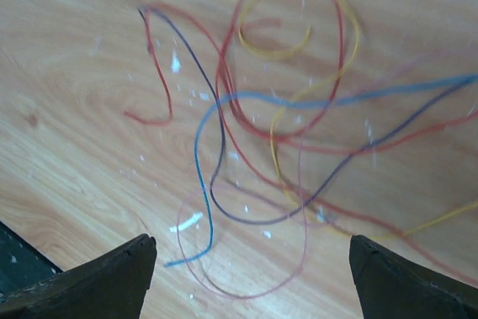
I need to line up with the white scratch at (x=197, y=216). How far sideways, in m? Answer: left 0.041 meters
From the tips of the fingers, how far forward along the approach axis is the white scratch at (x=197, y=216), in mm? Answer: 86 millimeters
